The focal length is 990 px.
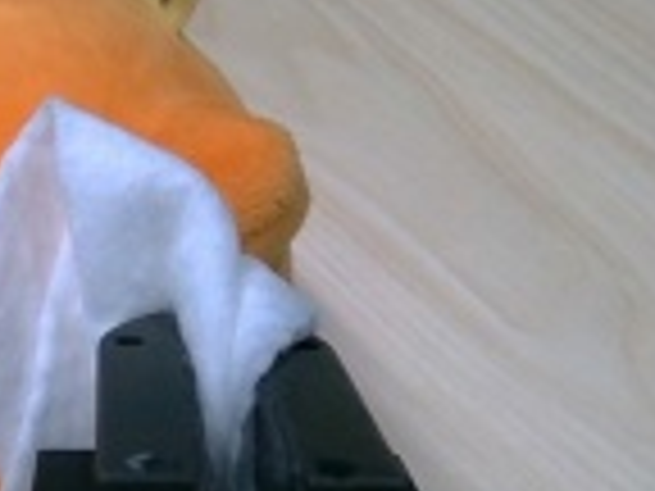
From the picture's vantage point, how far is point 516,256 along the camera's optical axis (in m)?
0.225

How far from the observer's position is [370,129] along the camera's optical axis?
24.5 cm

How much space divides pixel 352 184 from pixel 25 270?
0.470 ft

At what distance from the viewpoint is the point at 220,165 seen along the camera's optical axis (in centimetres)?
13.4

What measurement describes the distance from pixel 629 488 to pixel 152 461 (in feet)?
0.459

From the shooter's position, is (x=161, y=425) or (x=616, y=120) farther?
(x=616, y=120)

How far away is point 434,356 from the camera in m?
0.207

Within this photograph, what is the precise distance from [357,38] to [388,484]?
0.205 metres

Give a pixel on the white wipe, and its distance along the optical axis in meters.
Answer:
(93, 243), 0.097 meters

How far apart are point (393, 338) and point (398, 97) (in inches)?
2.79

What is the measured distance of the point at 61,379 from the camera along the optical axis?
0.093 metres

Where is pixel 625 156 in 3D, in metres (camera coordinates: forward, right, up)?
(0.246, 0.065, 0.019)

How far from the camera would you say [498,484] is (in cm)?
19.0

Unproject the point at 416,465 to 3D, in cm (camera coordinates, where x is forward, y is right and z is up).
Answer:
(19.1, 1.6, -4.2)

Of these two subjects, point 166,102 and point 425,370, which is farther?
point 425,370

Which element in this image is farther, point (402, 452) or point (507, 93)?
point (507, 93)

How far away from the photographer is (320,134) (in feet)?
0.798

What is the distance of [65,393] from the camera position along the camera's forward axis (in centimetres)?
9.3
